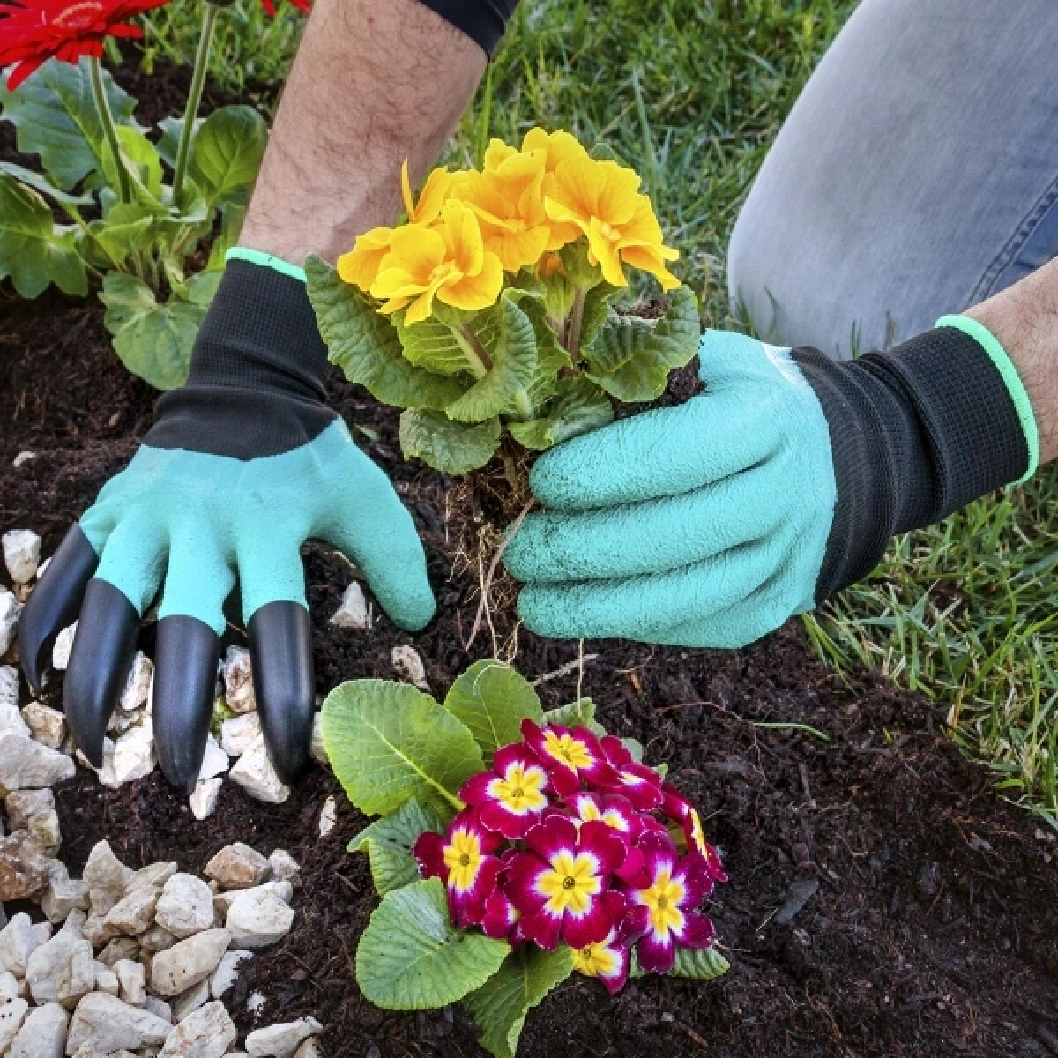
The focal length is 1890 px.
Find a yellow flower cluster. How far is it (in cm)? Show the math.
Location: (508, 228)
Edge pixels: (339, 263), (649, 200)
Span in the image = √((649 − 339)² + (263 − 200)²) = 316 px
Physical span ≈ 12.2 cm
Distance from the camera = focal length × physical span ÷ span in the image = 1890 × 12.2 ÷ 316 = 73.0 cm
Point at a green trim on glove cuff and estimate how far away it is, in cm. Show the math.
Location: (1007, 381)
Edge pixels: (967, 316), (1039, 464)
Span in the image = √((1039 − 967)² + (464 − 316)²) = 165 px
Physical span ≈ 7.9 cm
Distance from the camera = focal length × physical span ÷ span in the image = 1890 × 7.9 ÷ 165 = 90.5 cm
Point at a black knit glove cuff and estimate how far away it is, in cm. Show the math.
Location: (912, 443)
Edge pixels: (817, 602), (993, 341)
Span in the image = √((993 − 817)² + (602 − 341)²) = 315 px
Physical span ≈ 14.9 cm
Distance from the camera = focal length × physical span ÷ span in the image = 1890 × 14.9 ÷ 315 = 89.4 cm
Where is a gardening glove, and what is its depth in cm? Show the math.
Location: (221, 531)
Edge pixels: (99, 764), (300, 283)
Span in the image = √((300 − 99)² + (764 − 283)²) = 521 px
Physical span ≈ 27.3 cm
Distance from the camera = focal length × physical span ÷ span in the image = 1890 × 27.3 ÷ 521 = 99.0 cm
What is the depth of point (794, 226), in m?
1.288
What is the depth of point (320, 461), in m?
1.003
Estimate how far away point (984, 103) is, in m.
1.209
